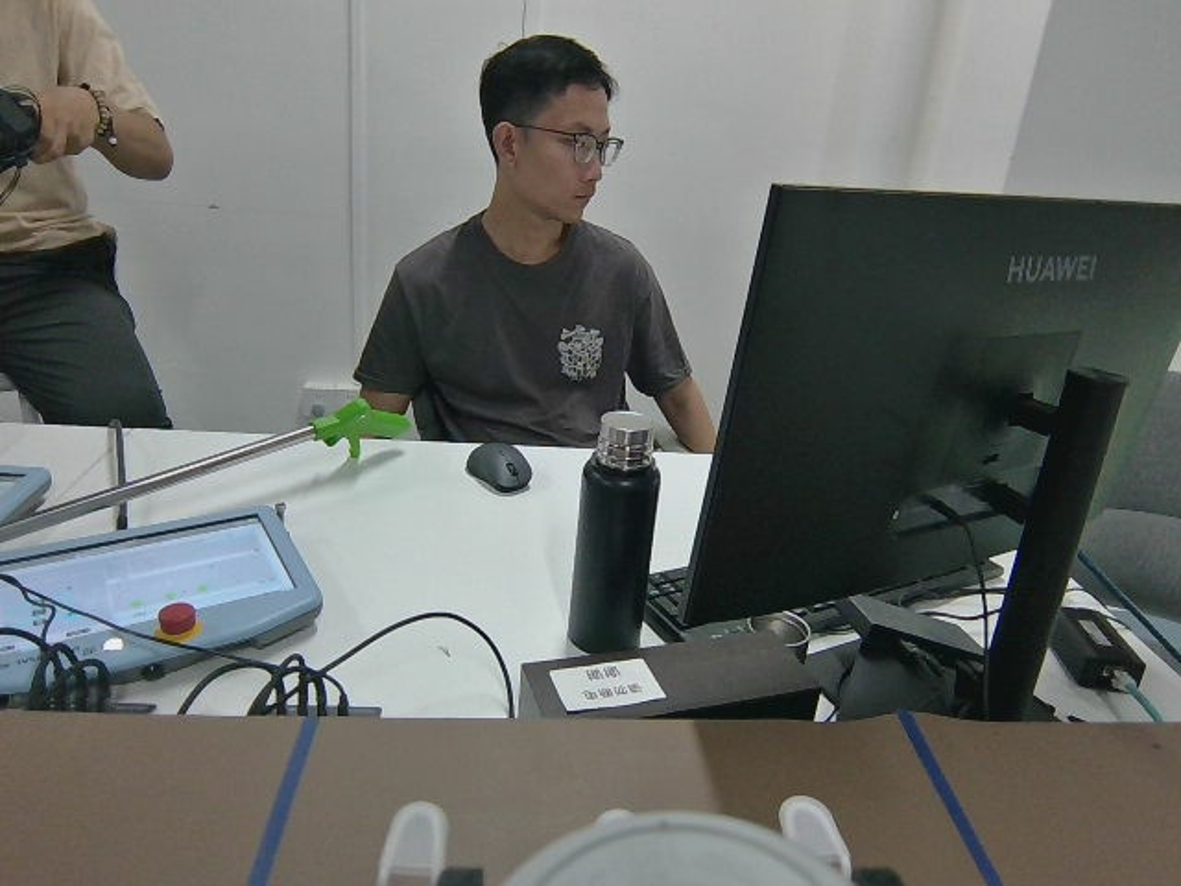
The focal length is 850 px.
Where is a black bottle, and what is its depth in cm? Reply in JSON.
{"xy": [620, 478], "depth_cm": 73.6}
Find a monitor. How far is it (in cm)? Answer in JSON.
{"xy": [912, 318], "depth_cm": 57.5}
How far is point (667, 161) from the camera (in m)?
2.300
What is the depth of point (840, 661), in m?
0.804
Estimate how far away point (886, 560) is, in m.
0.688
